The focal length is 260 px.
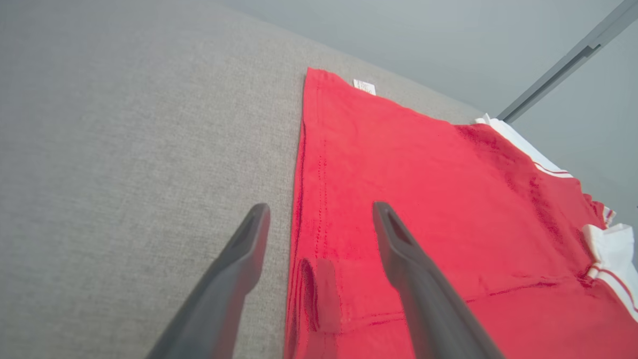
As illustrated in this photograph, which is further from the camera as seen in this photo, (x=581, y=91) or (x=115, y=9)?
(x=581, y=91)

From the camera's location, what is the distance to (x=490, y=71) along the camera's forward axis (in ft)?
2.134

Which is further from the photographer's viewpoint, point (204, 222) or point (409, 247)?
point (204, 222)

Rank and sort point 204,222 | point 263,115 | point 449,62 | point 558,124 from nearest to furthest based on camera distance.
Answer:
point 204,222 < point 263,115 < point 449,62 < point 558,124

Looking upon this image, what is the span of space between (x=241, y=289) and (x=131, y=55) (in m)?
0.217

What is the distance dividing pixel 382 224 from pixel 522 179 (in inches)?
10.51

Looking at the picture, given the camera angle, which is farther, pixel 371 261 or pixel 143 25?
pixel 143 25

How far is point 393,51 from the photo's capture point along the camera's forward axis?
0.628 metres

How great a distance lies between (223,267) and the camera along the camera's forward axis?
0.072m

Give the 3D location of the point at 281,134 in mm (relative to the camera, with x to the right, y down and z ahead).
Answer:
(-28, -34, 203)

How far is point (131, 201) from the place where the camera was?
0.452ft

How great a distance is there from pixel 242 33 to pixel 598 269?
0.416 m

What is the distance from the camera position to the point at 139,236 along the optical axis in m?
0.130

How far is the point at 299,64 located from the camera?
276 millimetres

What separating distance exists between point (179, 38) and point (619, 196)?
0.739 m

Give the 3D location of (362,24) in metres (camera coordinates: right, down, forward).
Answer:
(0.097, -0.345, 0.588)

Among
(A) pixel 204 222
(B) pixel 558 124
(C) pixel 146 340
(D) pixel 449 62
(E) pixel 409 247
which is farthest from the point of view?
(B) pixel 558 124

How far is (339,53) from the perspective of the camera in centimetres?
32.9

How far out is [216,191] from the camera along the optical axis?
0.517ft

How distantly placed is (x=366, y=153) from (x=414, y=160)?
0.163 feet

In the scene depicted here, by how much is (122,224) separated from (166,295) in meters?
0.043

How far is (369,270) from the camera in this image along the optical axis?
149 millimetres

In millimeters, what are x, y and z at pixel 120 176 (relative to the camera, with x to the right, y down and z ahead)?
(-109, -1, 143)
